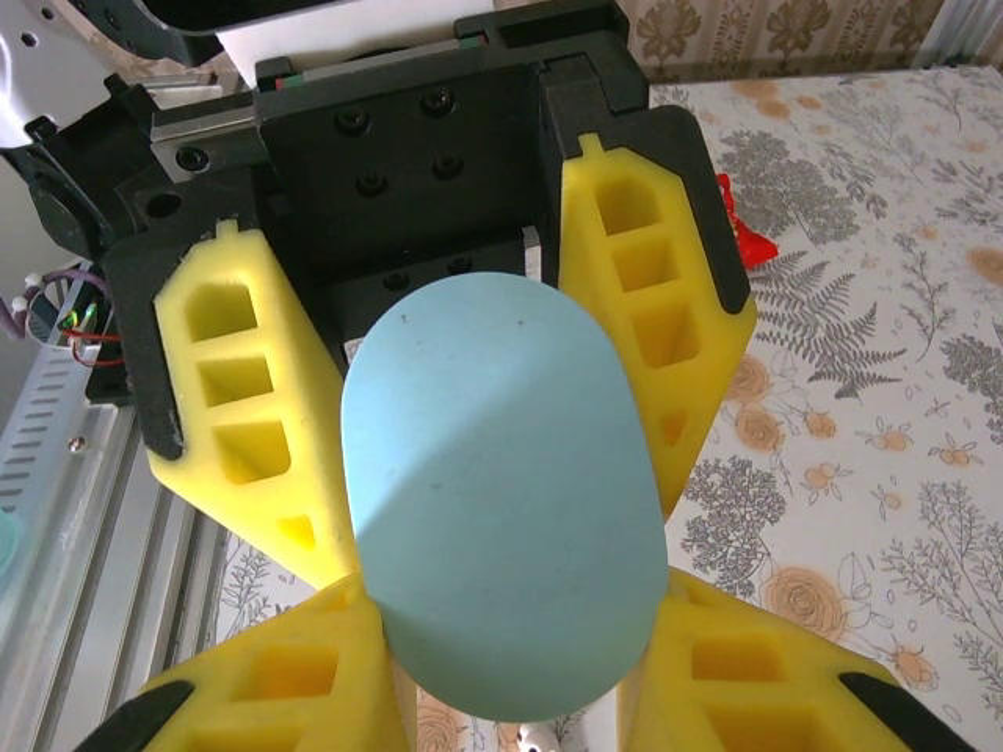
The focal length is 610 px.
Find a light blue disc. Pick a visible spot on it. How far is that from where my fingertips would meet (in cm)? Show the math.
Where the fingertips would meet: pixel (513, 608), depth ≈ 9.3 cm
Light blue disc: pixel (506, 516), depth ≈ 7.7 cm
Ahead = object depth - fingertip depth = 7.7 - 9.3 = -1.6 cm
Right of the fingertips ≈ -0.1 cm
Down from the fingertips ≈ -1.8 cm
Total distance = √(ahead² + right² + down²) = √((-1.6)² + (-0.1)² + (-1.8)²) = 2.4 cm
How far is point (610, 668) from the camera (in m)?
0.065
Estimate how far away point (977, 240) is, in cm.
47.5
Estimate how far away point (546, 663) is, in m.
0.074
